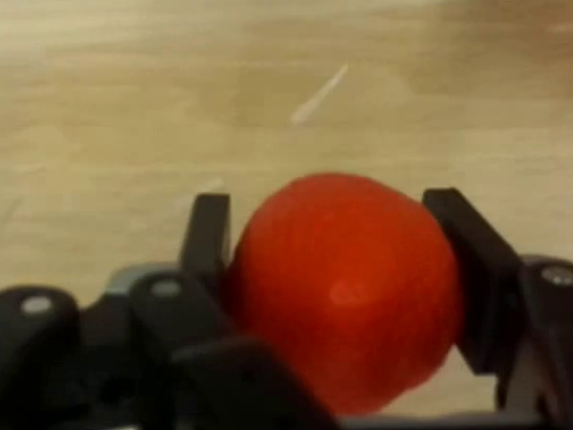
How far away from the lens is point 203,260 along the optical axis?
134mm

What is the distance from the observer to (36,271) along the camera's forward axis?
0.205 meters

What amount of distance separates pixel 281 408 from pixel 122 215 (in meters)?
0.126

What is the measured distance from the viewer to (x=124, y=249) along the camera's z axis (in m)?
0.203

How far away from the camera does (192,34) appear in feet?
0.648

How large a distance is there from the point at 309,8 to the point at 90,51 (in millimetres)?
58

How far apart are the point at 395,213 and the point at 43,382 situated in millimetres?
68

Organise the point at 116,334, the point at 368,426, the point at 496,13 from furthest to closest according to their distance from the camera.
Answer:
1. the point at 496,13
2. the point at 116,334
3. the point at 368,426

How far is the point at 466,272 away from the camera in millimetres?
145

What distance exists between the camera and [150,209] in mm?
202

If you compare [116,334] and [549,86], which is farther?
[549,86]

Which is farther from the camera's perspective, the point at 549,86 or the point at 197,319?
the point at 549,86

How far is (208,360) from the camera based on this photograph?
94mm

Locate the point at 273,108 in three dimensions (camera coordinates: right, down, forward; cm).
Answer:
(-0.4, -2.7, 19.9)

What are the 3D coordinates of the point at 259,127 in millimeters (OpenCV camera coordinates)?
(-7, -23, 199)

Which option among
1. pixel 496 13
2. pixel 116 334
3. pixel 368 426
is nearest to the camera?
pixel 368 426

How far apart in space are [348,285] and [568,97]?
0.097 meters

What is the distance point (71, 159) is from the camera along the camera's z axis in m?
0.201

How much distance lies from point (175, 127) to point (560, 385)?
0.130 meters

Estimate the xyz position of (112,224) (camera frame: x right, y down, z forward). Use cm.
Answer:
(-4.7, 0.3, 20.3)

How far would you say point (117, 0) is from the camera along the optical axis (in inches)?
7.76

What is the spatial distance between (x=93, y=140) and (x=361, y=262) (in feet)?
0.320

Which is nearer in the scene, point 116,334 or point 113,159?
point 116,334
